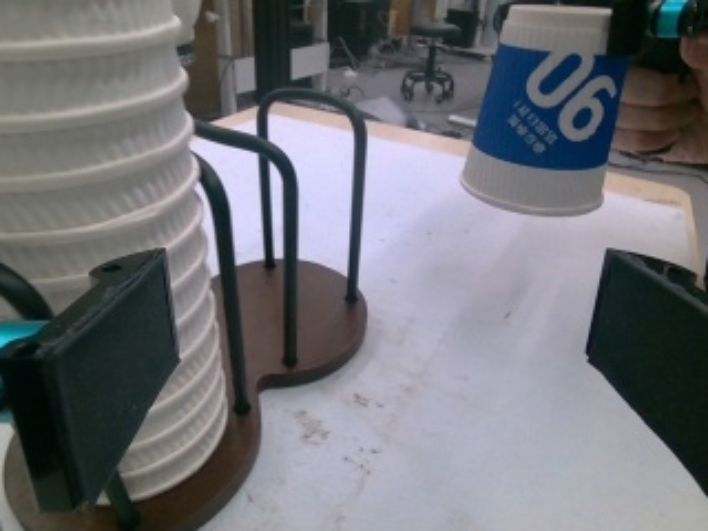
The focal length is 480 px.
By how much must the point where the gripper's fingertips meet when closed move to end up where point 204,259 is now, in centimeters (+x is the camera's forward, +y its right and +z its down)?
(5.4, -5.9, -0.9)

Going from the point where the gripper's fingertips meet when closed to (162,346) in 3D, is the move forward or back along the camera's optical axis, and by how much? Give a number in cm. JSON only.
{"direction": "back", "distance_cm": 2.1}

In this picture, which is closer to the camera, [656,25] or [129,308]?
[129,308]

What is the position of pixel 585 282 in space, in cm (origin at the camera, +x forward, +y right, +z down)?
(35.8, 17.0, 1.2)

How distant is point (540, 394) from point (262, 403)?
5.85 inches

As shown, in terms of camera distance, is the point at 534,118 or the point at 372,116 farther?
the point at 372,116

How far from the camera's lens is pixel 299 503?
7.92 inches

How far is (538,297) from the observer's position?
336mm

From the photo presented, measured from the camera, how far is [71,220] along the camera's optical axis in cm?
11.9

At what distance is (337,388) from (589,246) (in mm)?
264

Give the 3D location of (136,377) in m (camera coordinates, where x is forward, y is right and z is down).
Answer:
(0.082, -0.038, 0.019)

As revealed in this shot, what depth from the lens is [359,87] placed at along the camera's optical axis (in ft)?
10.536

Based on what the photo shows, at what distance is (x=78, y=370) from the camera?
66 mm

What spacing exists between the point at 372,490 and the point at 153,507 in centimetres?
9.0

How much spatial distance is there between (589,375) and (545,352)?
0.026 m

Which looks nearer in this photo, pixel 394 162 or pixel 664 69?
pixel 664 69

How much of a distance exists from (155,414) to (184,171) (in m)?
0.087

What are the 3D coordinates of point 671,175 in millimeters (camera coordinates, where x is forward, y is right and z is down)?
(2194, 1428, -404)

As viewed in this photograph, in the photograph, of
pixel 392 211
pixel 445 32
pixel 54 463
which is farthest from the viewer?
pixel 445 32

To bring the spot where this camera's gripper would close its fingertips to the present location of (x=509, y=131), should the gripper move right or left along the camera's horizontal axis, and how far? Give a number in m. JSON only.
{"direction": "right", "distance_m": 0.071}

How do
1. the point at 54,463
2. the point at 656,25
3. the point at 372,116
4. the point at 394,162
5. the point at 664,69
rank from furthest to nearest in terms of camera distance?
the point at 372,116
the point at 394,162
the point at 664,69
the point at 656,25
the point at 54,463

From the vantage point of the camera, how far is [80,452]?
0.066 meters

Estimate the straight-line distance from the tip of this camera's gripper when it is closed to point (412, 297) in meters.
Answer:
0.215

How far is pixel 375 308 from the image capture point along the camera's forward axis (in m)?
0.314

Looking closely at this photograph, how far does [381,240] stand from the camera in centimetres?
38.8

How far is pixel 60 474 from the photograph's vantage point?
0.211ft

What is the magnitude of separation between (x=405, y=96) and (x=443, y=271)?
3.023 meters
